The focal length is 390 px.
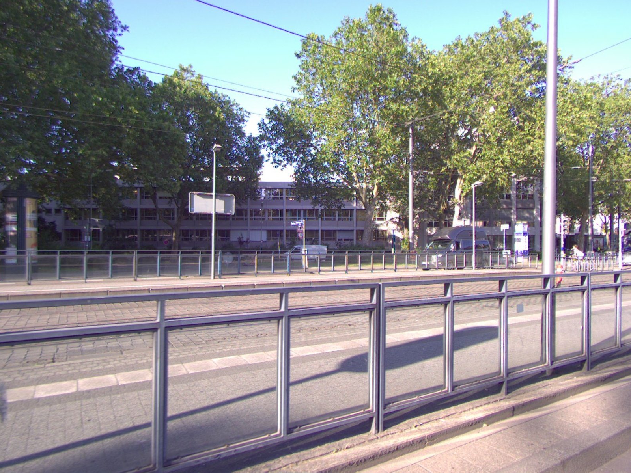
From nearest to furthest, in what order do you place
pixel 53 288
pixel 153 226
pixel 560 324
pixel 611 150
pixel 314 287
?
pixel 560 324
pixel 53 288
pixel 314 287
pixel 611 150
pixel 153 226

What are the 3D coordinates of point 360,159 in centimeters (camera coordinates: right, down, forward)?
(366, -605, 3188)

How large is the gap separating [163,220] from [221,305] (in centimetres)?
4249

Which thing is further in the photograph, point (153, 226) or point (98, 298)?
point (153, 226)

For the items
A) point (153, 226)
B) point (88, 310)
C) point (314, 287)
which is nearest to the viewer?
point (88, 310)

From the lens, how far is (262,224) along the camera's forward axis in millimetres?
59442

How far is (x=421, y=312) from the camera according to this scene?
341 inches

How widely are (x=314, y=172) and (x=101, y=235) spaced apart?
122 ft

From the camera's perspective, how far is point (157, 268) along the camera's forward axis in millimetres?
12666

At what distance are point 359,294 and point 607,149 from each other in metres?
46.7

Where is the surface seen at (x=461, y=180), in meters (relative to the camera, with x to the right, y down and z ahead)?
(12.85, -4.77, 34.93)

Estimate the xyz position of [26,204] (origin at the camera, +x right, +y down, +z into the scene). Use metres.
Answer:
(-15.78, -1.68, 20.48)

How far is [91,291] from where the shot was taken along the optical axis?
30.4 ft

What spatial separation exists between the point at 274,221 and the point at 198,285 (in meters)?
49.4

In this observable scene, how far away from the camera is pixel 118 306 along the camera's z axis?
8765 millimetres

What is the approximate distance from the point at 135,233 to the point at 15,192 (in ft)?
127

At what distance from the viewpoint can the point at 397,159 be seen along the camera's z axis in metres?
40.8

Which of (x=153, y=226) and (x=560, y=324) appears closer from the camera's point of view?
(x=560, y=324)

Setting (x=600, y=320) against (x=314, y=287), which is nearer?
(x=600, y=320)

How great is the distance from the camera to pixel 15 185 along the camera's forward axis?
2024 centimetres

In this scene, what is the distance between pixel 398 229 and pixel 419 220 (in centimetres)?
366

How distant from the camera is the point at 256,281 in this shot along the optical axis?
1175 cm

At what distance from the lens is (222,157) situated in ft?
145
